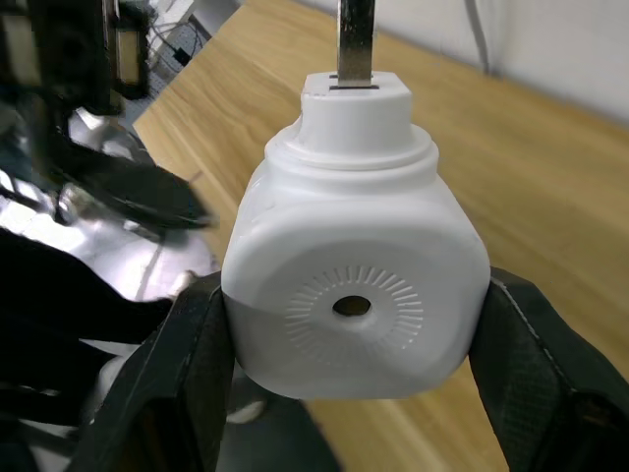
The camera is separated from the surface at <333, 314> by 3.2 inches.
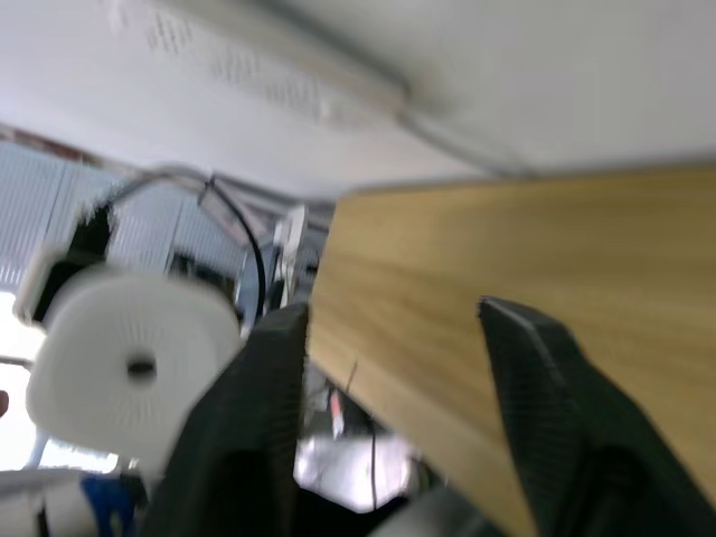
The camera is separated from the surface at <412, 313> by 20.1 inches.
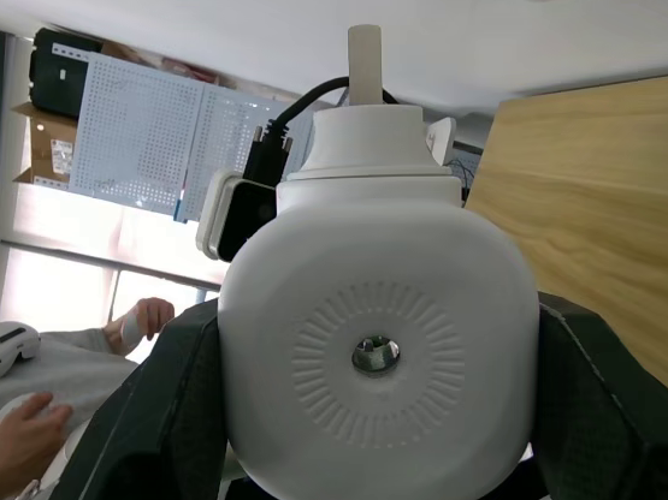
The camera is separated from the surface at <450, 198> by 3.3 inches.
